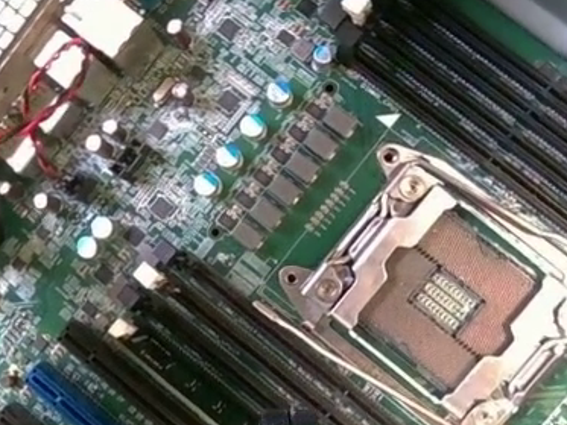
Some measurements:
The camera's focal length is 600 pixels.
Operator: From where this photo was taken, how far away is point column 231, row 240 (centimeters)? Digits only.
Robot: 21.8
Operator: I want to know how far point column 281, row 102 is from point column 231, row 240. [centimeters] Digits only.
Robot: 5.2
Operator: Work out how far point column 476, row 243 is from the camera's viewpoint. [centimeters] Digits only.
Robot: 21.2
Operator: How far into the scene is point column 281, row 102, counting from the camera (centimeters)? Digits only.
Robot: 21.4
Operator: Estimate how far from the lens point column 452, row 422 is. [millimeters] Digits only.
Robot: 208
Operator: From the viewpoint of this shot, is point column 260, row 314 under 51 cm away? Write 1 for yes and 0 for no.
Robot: 1
